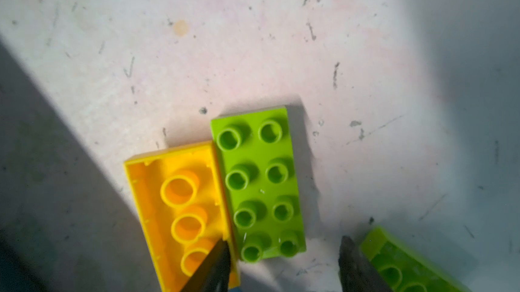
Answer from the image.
Query: Check whether the width of the studs-up green brick at x=259, y=184 is under 10mm. Yes or no?
Result: No
Query: How far away does the upturned yellow brick at x=180, y=209 sit from the point where this was shot? In millimetres, please. A rough figure will do.
Result: 84
Query: The studs-up green brick at x=259, y=184, length end to end? In millimetres, please. A rough figure will do.
Result: 60
Query: How far would I have to move to get from the upturned yellow brick at x=180, y=209 to the studs-up green brick at x=259, y=184 in a straight line? In millimetres, please. A rough figure will do.
Result: 34
